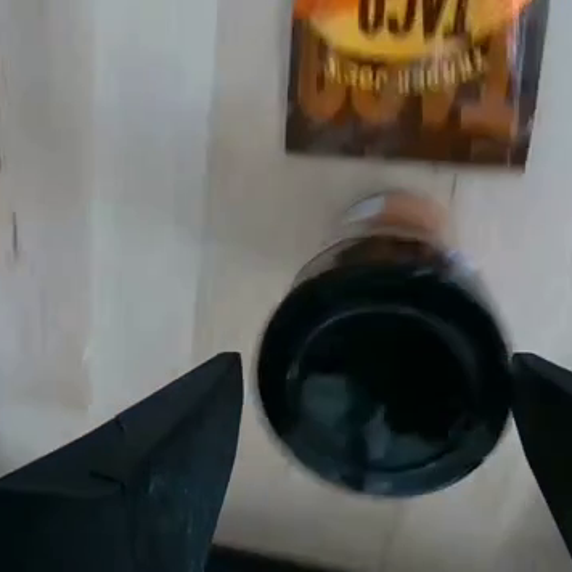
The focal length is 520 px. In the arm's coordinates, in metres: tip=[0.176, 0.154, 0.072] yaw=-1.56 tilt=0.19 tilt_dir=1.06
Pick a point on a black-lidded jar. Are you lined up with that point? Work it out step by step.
Black-lidded jar: at (386, 352)
Going straight down, the gripper lands at: (377, 375)
Error right in the picture ≈ 0.002 m
Error up in the picture ≈ 0.008 m
Picture right, in the arm's axes = (cos(yaw), sin(yaw)) = (cos(-1.56), sin(-1.56)) = (0.011, -1.000)
Picture up, in the arm's axes = (-sin(yaw), cos(yaw)) = (1.000, 0.011)
Move = error right × picture right + error up × picture up = 0.002 × (0.011, -1.000) + 0.008 × (1.000, 0.011) = (0.008, -0.002) m
Goal = tip + move = (0.176, 0.154) + (0.008, -0.002) = (0.184, 0.152) m
Distance to move = √(0.008² + (-0.002)²) = 0.008 m
Lined up (within 0.02 m)? 0.008 < 0.02, so yes
